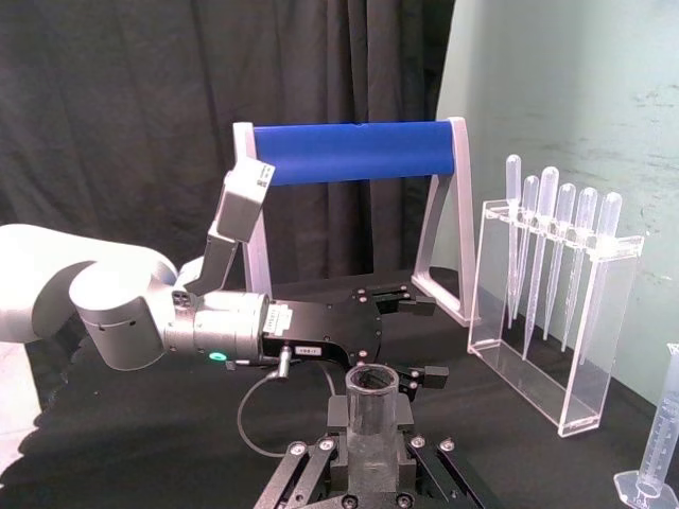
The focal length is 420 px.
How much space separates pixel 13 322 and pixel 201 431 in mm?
190

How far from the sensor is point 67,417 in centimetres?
42.9

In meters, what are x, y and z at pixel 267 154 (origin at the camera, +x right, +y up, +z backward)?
(-0.087, 0.124, -0.484)

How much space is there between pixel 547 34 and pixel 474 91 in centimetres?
29.1

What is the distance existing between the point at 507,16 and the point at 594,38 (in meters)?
0.288

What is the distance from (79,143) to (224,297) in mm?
972

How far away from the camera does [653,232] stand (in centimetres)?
69.6

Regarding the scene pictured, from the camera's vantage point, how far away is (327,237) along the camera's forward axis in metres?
1.084

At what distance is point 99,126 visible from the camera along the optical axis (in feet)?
3.444

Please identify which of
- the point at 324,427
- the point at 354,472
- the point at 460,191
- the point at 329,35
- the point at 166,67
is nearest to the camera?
the point at 354,472

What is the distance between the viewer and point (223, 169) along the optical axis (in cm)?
113.0

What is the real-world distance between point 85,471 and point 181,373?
14.6cm

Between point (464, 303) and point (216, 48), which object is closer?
point (464, 303)

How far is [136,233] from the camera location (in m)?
1.145

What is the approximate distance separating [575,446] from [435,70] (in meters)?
0.943

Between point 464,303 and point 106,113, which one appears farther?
point 106,113

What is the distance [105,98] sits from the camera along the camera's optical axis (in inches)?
40.49

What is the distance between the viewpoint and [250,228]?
266mm

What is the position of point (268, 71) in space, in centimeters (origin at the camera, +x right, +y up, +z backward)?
(-18.8, 48.1, -105.4)

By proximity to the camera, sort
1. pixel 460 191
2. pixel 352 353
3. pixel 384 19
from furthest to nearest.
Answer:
1. pixel 384 19
2. pixel 460 191
3. pixel 352 353

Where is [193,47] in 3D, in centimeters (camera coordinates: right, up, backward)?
(-36.7, 52.5, -101.5)

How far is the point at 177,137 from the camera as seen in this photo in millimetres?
1078

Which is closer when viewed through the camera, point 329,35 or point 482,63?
point 329,35
